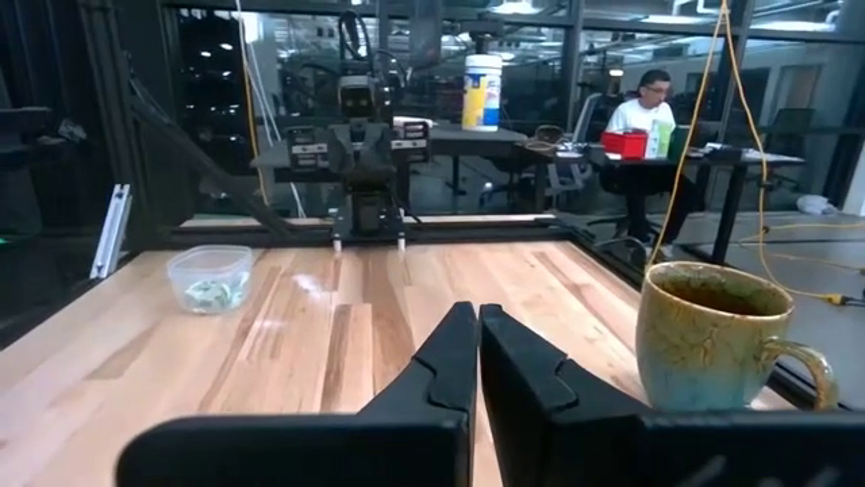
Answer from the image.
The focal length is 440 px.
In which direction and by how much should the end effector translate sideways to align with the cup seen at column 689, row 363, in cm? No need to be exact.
right 17cm
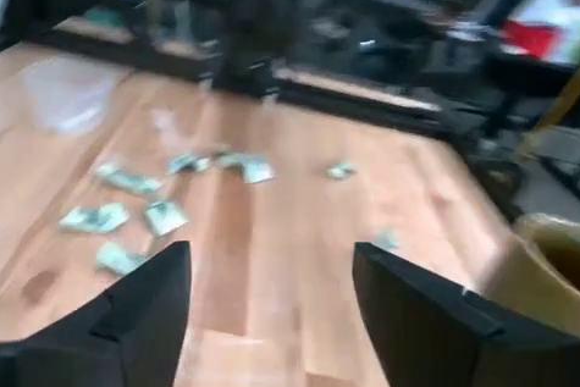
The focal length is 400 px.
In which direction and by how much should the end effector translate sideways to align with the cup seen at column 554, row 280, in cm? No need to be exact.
right 18cm
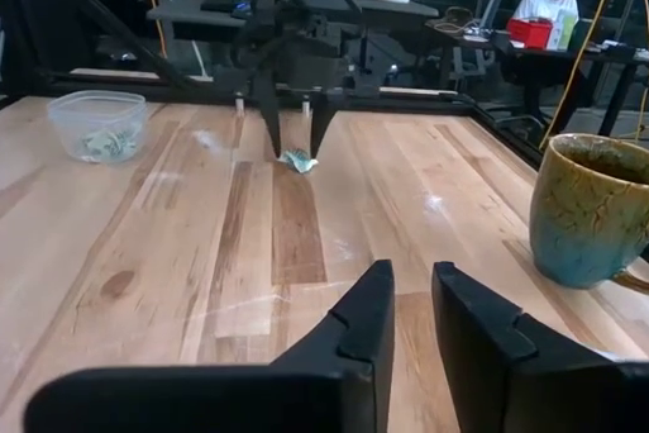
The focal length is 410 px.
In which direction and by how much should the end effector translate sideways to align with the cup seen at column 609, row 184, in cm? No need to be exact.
right 15cm
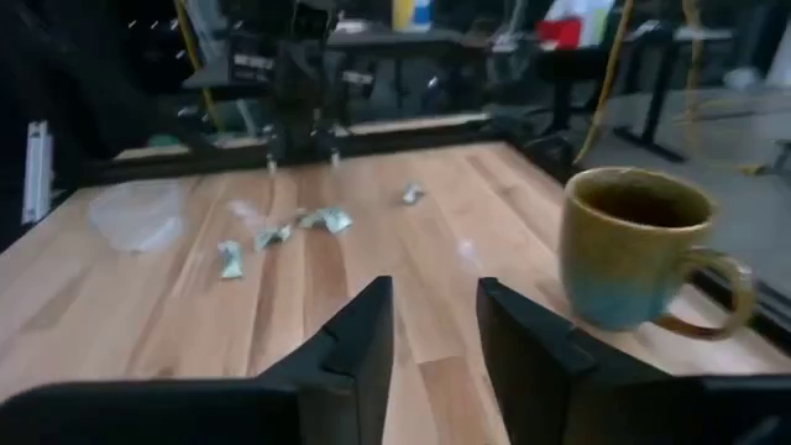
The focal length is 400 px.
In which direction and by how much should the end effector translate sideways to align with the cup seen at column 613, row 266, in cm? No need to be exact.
right 14cm
